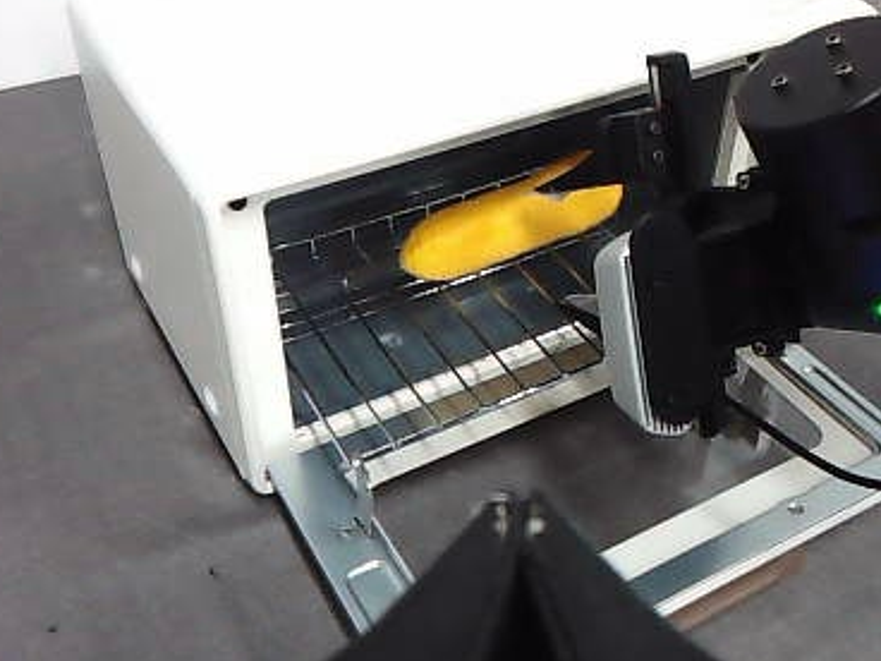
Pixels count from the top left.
(1) camera to the corn near [501, 226] distance pls
A rough figure will do.
Solution: 516 millimeters
(2) Robot, is the open oven near [187, 140] under 500 millimeters from your finger tips? Yes or no?
Solution: yes
(3) Sighting down the gripper, is the corn near [501, 226] within 30 millimeters of that line? Yes or no?
Solution: no
